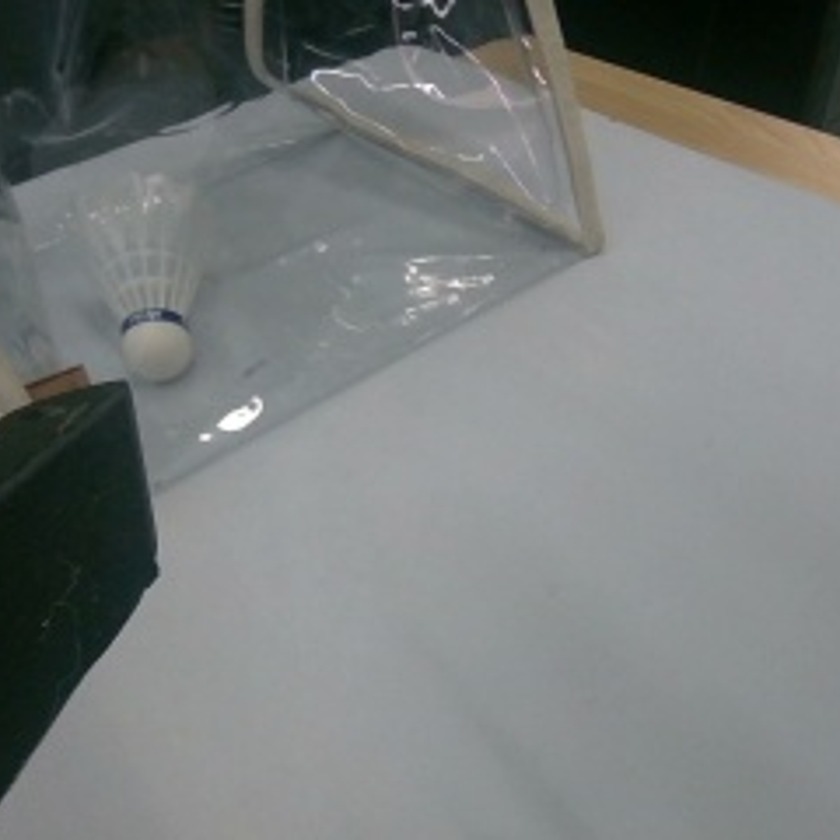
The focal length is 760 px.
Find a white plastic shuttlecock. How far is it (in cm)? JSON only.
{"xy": [141, 229], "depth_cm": 33.5}
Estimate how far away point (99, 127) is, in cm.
37.6
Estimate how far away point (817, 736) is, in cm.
19.2
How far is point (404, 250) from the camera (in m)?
0.358
